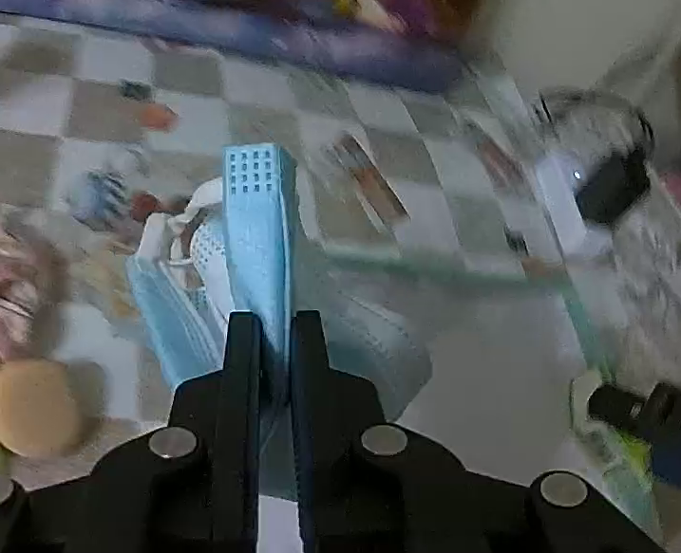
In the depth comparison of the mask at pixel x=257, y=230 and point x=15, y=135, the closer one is the mask at pixel x=257, y=230.
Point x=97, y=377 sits 11.2 inches from the camera.
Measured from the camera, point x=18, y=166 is 13.1 inches away.
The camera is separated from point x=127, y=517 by 2.5 inches.
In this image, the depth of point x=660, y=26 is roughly 26.2 inches.
